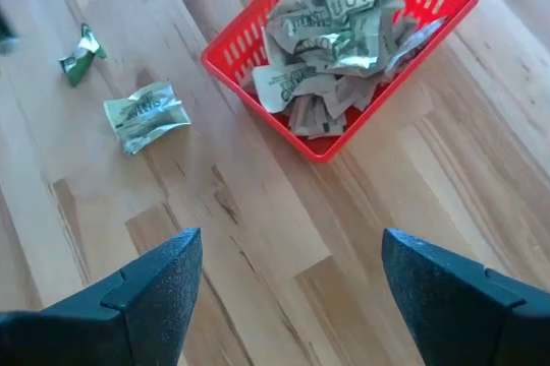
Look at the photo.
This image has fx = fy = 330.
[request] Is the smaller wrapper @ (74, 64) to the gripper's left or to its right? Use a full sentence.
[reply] Relative to my fingers, the smaller wrapper @ (74, 64) is on my left.
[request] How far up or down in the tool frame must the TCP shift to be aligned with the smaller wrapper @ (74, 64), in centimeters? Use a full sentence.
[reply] The up/down offset of the smaller wrapper @ (74, 64) from the tool axis, in the gripper frame, is 5.2 centimetres up.
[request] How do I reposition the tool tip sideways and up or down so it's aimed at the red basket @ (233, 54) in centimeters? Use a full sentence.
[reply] The planar move that aligns the end effector with the red basket is 3.5 centimetres left and 5.9 centimetres up.
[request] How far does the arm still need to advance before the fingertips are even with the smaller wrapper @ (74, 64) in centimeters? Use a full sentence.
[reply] Measured along the approach axis, the fingertips are short of the smaller wrapper @ (74, 64) by 21.9 centimetres.
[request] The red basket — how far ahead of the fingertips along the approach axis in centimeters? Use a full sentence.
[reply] The gripper's remaining advance to be level with the red basket is 16.6 centimetres.
